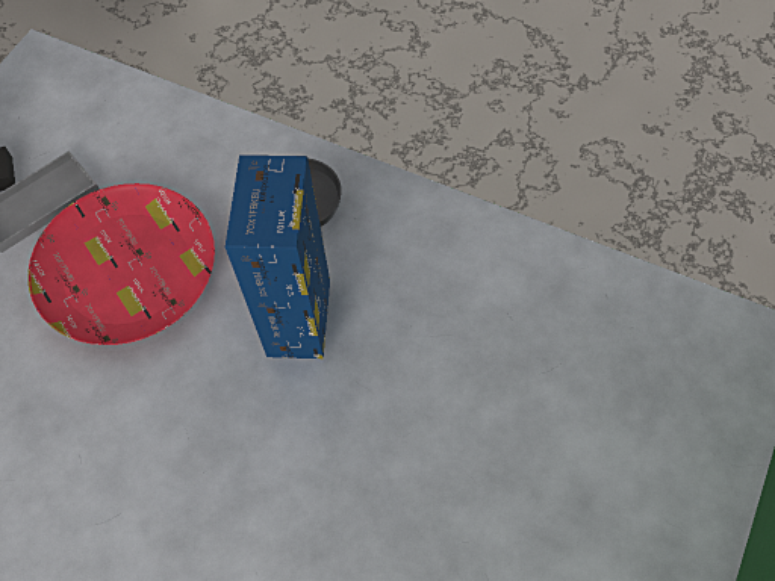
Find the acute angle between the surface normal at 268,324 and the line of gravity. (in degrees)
90
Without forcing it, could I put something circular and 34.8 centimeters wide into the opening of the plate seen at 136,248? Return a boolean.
False
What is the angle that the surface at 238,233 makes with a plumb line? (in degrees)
90
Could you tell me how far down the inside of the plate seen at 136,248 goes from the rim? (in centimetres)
1.6
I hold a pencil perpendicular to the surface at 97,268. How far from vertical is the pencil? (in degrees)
0
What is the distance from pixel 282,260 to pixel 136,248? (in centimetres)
31.5
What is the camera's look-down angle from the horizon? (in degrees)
62
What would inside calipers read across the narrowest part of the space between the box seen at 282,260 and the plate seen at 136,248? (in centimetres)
6.7
